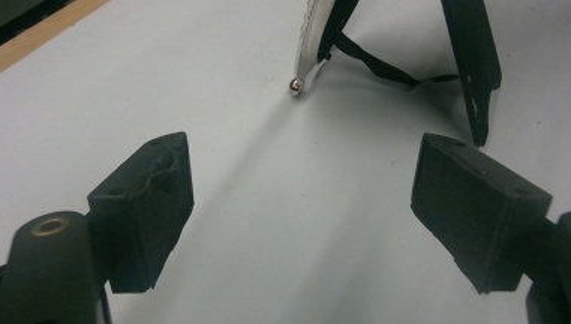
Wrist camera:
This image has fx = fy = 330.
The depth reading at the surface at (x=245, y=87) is 9.1 inches.
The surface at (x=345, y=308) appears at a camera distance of 5.4 inches.
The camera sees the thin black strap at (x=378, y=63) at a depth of 9.0 inches.
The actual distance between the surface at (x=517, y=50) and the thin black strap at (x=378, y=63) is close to 3.7 inches.
